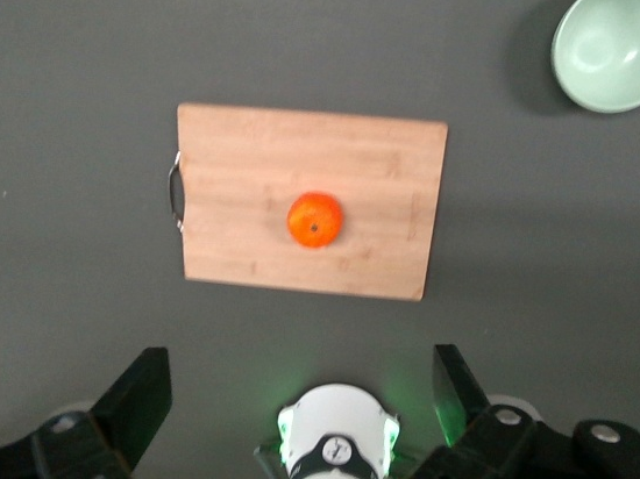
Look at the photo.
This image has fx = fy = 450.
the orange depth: 529 mm
